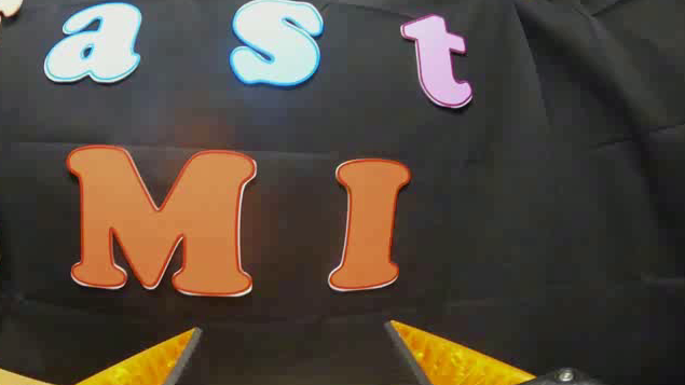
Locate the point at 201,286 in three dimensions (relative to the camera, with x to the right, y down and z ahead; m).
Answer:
(-0.252, 0.200, 0.585)

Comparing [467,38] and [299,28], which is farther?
[467,38]

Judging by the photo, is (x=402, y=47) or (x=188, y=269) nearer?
(x=188, y=269)

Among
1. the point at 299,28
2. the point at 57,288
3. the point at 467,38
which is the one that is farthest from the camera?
the point at 467,38

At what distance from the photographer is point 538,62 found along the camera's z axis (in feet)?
3.020

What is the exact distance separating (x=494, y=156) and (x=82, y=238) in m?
0.939

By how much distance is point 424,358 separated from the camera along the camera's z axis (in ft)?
0.396

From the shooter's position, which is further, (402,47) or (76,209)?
(402,47)

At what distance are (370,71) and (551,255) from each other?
2.505 feet

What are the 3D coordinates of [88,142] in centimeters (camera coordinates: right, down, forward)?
(-45.9, -10.0, 51.2)

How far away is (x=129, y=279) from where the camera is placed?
1.790ft

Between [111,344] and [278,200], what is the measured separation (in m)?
0.497

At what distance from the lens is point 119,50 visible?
548 millimetres

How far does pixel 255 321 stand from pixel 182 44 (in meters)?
0.652

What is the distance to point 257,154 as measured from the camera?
0.621m

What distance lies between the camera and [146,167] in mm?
546

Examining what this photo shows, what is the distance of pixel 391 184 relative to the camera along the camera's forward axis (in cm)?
71.7

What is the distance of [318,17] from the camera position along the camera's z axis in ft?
2.291

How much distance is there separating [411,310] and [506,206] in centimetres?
37.6

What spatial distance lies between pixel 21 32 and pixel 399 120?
3.016 ft

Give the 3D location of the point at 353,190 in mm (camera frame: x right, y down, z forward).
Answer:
(22, -4, 686)

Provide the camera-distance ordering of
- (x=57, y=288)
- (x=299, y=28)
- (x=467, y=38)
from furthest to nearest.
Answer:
(x=467, y=38), (x=299, y=28), (x=57, y=288)

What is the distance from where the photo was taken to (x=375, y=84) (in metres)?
0.723
